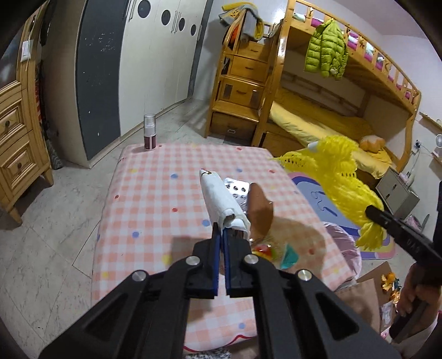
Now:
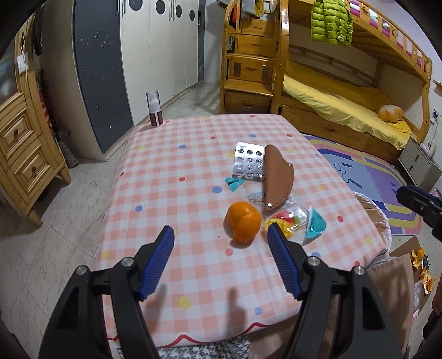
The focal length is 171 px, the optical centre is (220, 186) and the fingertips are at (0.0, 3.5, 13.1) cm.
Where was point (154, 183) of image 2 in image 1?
[149, 211]
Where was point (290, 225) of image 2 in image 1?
[267, 257]
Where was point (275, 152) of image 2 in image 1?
[258, 190]
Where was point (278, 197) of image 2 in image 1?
[259, 233]
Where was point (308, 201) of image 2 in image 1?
[284, 236]
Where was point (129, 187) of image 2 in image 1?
[124, 212]
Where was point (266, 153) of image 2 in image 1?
[251, 190]
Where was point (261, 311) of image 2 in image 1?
[244, 326]
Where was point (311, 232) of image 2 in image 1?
[285, 263]
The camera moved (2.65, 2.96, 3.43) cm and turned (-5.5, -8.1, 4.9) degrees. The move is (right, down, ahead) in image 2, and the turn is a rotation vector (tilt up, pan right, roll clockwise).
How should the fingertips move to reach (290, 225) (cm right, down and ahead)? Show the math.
In image 1: (267, 257)
Lens distortion: too large to triangulate
Depth ~ 21.4 cm
Right of the camera ~ 9.5 cm
Down from the camera ~ 5.2 cm
From the fingertips = (right, down, depth) - fingertips = (9.5, 5.2, 21.4) - (0.0, 3.5, 13.1) = (9.5, 1.7, 8.3) cm
Between the fingers? no
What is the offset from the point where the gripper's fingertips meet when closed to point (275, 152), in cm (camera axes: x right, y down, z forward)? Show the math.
In image 1: (258, 190)
Lens distortion: too large to triangulate
Depth ~ 29.5 cm
Right of the camera ~ 10.0 cm
Down from the camera ~ -6.3 cm
From the fingertips = (right, down, depth) - fingertips = (10.0, -6.3, 29.5) - (0.0, 3.5, 13.1) = (10.0, -9.8, 16.4) cm
Between the fingers? no
